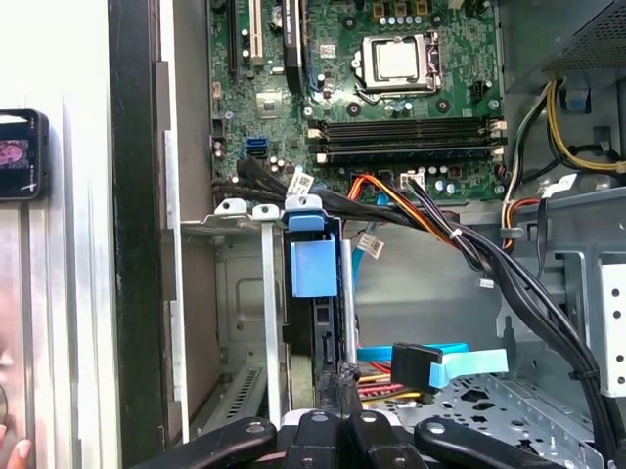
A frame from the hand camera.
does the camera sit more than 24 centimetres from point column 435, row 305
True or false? true
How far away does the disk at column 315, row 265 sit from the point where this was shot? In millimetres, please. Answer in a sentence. The camera sees the disk at column 315, row 265 at a depth of 182 millimetres.
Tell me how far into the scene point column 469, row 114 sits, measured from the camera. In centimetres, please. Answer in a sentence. From the viewpoint of this photo, point column 469, row 114 is 32.5 centimetres away.
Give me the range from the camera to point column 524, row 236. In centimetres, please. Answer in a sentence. Looking through the camera, point column 524, row 236 is about 28.8 centimetres away.
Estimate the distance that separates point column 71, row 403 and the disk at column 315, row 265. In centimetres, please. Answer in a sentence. The disk at column 315, row 265 lies at a distance from point column 71, row 403 of about 29.7 centimetres.
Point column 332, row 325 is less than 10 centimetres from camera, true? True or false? false
